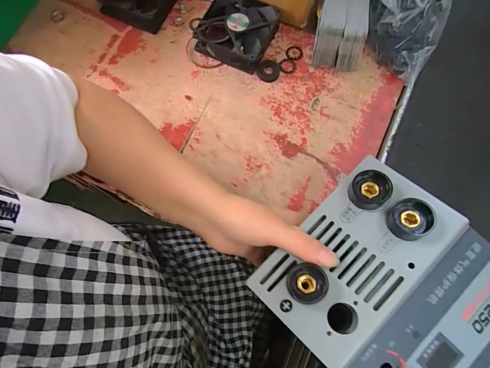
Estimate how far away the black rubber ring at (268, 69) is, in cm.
37.1
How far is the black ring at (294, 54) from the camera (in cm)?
37.8
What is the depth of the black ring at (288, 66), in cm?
37.5
